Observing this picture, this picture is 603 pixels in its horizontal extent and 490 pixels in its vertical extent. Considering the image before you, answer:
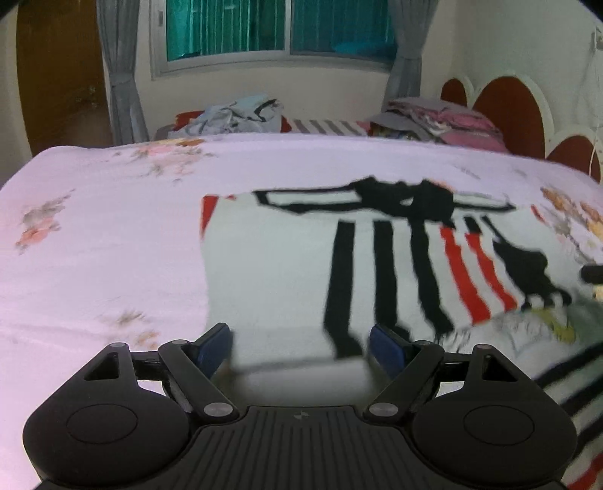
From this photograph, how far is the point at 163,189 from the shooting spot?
1.093ft

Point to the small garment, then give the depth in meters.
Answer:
(286,271), 0.230 meters

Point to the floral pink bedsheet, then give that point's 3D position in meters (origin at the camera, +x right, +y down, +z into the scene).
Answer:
(94, 234), at (-0.236, -0.031, 0.255)

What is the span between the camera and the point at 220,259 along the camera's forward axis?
0.236 metres

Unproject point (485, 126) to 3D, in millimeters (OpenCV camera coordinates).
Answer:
(866, -638, 1011)

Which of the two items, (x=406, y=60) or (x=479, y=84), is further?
(x=406, y=60)

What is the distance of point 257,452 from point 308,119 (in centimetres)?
195.0

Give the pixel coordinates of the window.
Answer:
(271,34)

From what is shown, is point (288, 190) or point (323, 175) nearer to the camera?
point (288, 190)

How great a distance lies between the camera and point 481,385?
0.063m

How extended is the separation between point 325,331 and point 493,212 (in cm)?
33.2

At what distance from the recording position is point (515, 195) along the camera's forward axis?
0.417 metres

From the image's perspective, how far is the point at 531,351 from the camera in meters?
0.171

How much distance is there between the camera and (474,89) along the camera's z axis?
132.5cm

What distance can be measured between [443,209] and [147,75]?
1917mm

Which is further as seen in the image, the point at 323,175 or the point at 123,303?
the point at 323,175

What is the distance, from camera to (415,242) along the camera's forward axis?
26.1cm

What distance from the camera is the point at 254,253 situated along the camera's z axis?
24.5cm

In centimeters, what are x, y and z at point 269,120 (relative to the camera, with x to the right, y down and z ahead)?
(-16.8, -71.3, 129.7)

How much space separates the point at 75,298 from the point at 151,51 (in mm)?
1889
